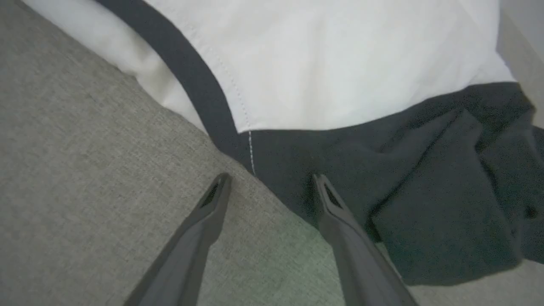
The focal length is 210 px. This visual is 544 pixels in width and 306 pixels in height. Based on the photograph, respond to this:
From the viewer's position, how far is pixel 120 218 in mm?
103

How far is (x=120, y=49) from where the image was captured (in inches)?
4.05

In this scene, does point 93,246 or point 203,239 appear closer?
point 203,239

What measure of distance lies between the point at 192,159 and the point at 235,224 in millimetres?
43

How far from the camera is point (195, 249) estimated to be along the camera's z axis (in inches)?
2.78

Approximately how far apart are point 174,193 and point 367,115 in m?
0.119

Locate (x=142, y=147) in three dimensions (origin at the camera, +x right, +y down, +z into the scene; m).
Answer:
(-0.068, -0.011, 0.108)

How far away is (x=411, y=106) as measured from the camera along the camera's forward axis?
130 mm

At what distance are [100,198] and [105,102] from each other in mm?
49

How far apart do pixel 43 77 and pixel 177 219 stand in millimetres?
100

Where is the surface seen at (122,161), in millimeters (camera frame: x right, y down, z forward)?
(-77, -4, 106)

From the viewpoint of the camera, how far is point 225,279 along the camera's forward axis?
0.110m

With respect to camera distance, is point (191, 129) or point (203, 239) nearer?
point (203, 239)

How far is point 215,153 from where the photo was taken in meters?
0.116

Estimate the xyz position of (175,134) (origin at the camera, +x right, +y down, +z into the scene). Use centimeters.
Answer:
(-5.2, -1.9, 11.2)

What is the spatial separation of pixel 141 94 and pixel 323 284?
14.7cm

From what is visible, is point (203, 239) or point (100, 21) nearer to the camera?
point (203, 239)

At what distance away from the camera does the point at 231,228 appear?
0.114 metres

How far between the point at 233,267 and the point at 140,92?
0.348 ft

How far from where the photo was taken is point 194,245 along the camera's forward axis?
7.1 centimetres

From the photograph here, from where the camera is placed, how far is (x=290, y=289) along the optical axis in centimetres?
11.7
